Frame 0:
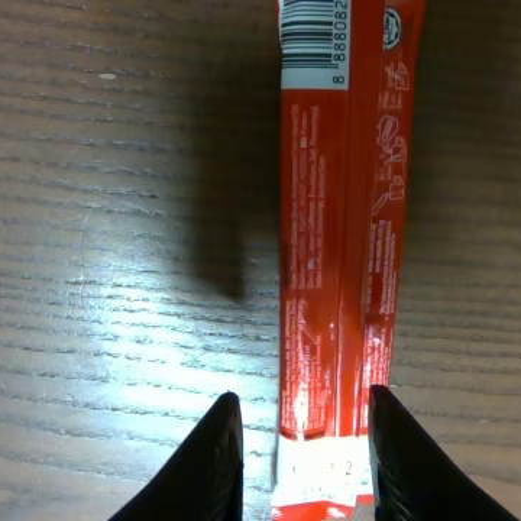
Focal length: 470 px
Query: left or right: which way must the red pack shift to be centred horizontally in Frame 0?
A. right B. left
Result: B.
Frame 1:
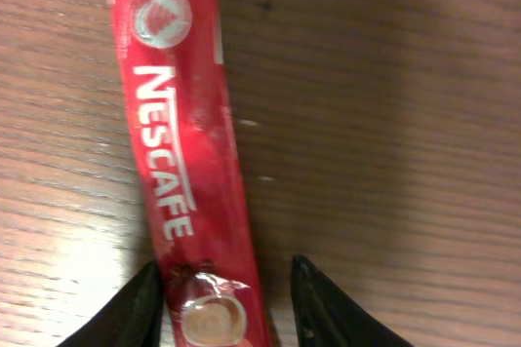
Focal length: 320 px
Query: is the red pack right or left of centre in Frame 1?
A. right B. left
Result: B.
